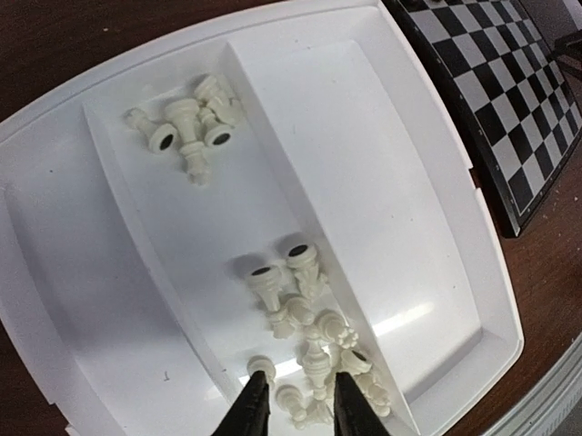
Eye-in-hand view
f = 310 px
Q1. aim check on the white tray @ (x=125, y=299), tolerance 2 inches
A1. no

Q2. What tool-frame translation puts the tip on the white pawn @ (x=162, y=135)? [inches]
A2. I'd say 2.8 inches left, 2.8 inches up and 3.2 inches forward.

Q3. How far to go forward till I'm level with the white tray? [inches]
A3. About 2.0 inches along the axis.

